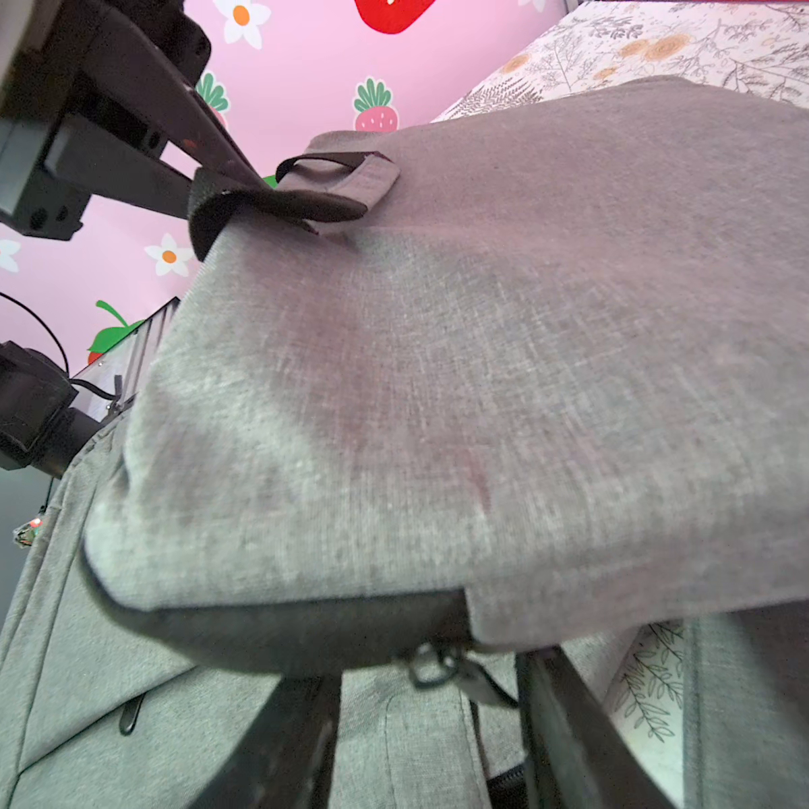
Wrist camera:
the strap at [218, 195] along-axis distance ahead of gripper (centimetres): 9.1
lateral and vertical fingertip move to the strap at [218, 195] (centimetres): left: 6.6; up: 7.7
